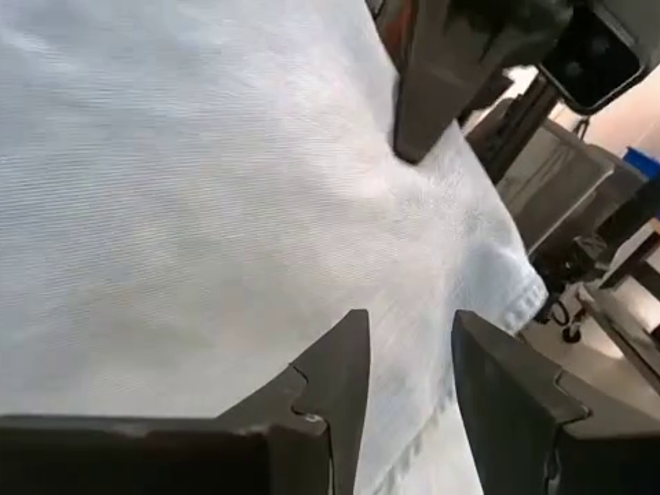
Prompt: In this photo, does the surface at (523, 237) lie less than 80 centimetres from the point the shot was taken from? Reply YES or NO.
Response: NO

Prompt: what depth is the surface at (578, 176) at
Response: 126.3 centimetres

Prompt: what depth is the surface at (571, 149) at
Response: 135.0 centimetres

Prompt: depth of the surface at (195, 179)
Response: 13.8 centimetres

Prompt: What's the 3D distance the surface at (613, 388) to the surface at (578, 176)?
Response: 191.2 centimetres

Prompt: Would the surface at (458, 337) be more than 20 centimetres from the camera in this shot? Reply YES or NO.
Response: NO

